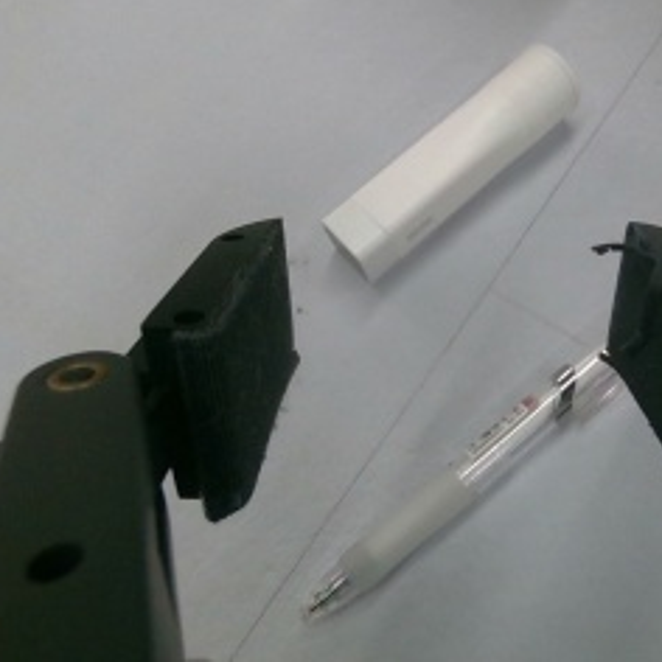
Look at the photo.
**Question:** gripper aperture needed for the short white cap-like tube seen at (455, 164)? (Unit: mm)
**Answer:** 23

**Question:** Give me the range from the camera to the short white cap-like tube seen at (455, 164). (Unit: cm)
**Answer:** 18.0

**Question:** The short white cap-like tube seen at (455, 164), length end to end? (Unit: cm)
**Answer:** 8.8

